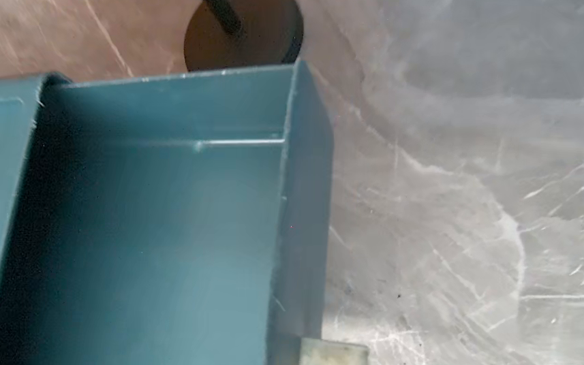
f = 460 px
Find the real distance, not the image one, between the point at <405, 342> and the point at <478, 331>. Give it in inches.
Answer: Best guess: 2 in.
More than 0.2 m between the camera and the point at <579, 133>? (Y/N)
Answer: Y
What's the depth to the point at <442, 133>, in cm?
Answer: It's about 36 cm away.
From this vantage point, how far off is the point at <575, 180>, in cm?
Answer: Estimated at 32 cm.
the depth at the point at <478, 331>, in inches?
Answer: I'd say 12 in.
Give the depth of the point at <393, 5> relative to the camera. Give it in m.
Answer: The point at <393, 5> sits about 0.40 m away.
